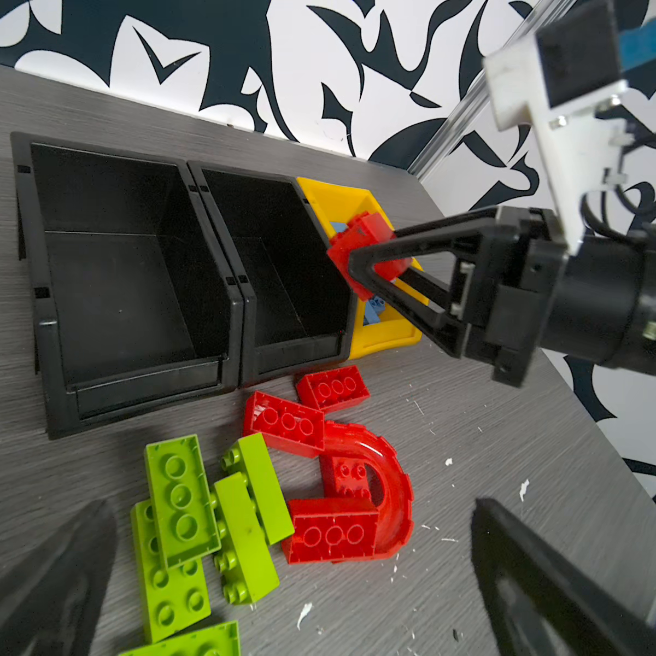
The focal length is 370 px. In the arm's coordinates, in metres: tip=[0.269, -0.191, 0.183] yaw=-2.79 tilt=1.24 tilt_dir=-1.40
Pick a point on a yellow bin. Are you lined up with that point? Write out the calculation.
Yellow bin: pixel (339, 203)
Going straight down, the gripper lands at: (152, 602)
Error right in the image ≈ 0.130 m
Error up in the image ≈ 0.375 m
Image right, in the arm's axes = (cos(yaw), sin(yaw)) = (cos(-2.79), sin(-2.79)) = (-0.939, -0.344)
Image up, in the arm's axes = (-sin(yaw), cos(yaw)) = (0.344, -0.939)
Move = error right × image right + error up × image up = 0.130 × (-0.939, -0.344) + 0.375 × (0.344, -0.939) = (0.007, -0.397) m
Target = tip + move = (0.269, -0.191) + (0.007, -0.397) = (0.276, -0.588) m
Length of the move = √(0.007² + (-0.397)²) = 0.397 m
Lined up (within 0.02 m)? 0.397 ≥ 0.02, so no
